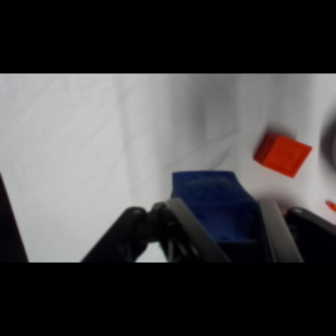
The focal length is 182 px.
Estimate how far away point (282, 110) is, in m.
0.323
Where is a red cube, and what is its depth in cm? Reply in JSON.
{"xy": [282, 153], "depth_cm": 29.3}
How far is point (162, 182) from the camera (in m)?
0.383
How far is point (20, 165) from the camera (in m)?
0.420
